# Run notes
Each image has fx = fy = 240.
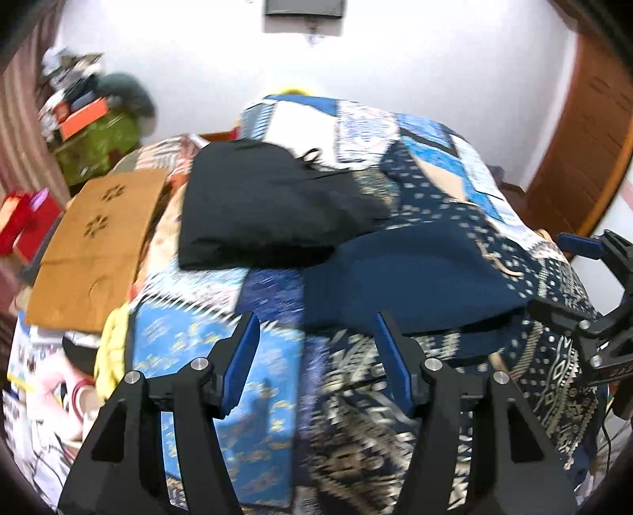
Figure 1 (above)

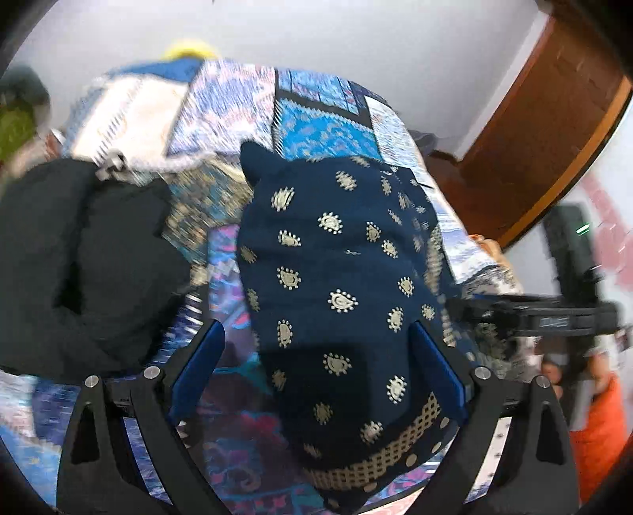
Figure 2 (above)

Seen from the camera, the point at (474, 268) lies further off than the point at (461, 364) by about 9.8 in.
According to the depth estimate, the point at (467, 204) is 61.2 in from the camera.
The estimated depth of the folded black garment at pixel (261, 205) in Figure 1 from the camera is 10.4 in.
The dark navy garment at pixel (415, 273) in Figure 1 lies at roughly 9.4 in from the camera.
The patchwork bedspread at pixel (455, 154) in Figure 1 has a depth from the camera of 24.3 in.
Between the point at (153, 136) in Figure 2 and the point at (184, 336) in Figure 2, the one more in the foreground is the point at (184, 336) in Figure 2.
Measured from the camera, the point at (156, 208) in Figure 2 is 8.1 in away.
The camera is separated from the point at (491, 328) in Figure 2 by 6.7 in.
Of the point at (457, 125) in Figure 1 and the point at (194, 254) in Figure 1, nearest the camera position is the point at (194, 254) in Figure 1.
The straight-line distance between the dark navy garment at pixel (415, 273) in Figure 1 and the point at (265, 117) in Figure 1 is 18.7 in.
